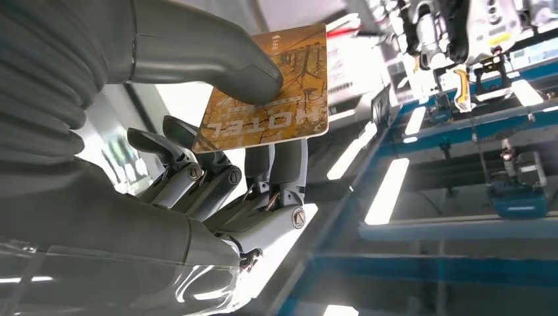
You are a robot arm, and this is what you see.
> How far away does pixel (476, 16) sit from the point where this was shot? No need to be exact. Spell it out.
Five feet
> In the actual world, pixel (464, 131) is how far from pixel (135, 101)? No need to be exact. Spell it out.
Thirteen feet
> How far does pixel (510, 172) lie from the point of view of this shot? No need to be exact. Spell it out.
Six feet
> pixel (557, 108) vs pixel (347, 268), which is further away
Pixel (557, 108)
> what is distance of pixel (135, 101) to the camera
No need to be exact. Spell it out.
Ten feet
